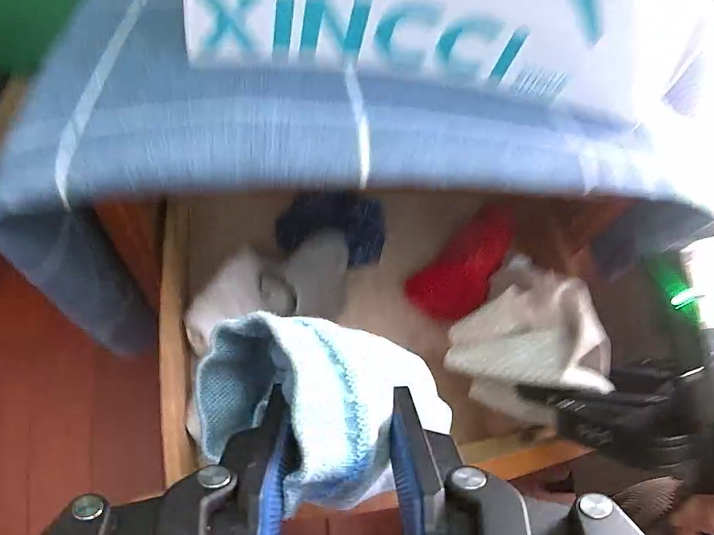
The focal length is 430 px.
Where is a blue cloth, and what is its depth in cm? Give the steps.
Position in the image: (348, 213)
Opposite edges: (281, 214), (384, 237)
Apparent size = √((384 - 281)² + (237 - 214)²) = 106 px
True size ≈ 10.1 cm
Distance = focal length × true size / apparent size = 430 × 10.1 / 106 = 41.0 cm
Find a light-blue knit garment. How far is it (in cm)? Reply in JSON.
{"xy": [337, 374], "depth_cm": 10.1}
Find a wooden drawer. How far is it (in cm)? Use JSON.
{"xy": [203, 228], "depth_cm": 39.7}
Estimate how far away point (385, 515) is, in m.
0.55
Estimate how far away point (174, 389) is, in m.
0.27
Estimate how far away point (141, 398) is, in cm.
56.3
